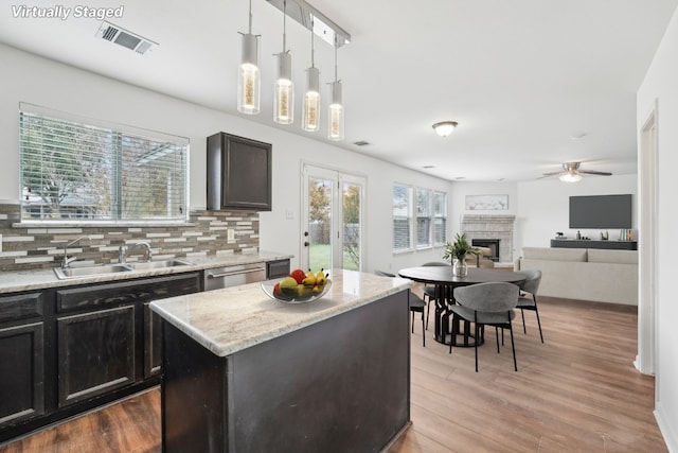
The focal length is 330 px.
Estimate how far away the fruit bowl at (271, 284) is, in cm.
153.7
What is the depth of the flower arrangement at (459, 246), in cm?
345.5
